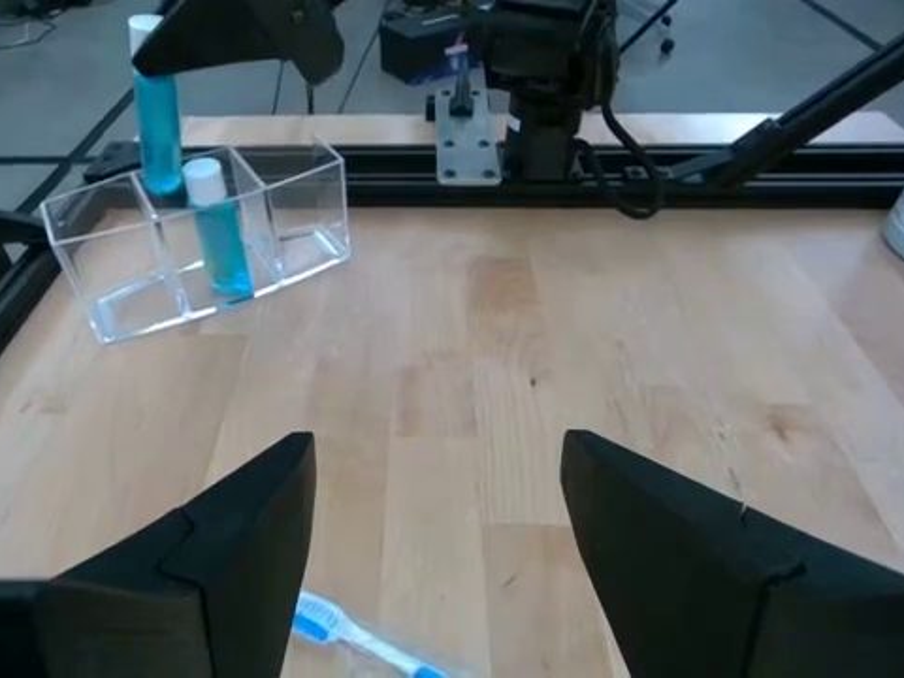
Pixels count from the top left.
(1) Picture the camera frozen in place: which way must the white cap at (200, 170) move to reach the horizontal centre of the image?
a. left b. right
Solution: b
(2) fingertips to the left of the blue bottle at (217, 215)?
a. Yes b. No
Solution: b
(3) Would going 20cm forward leave the gripper's fingertips short of the white cap at (200, 170)?
a. Yes b. No
Solution: a
(4) Picture the gripper moving 50cm forward the way it points: would its fingertips end up past the blue bottle?
a. No b. Yes
Solution: b
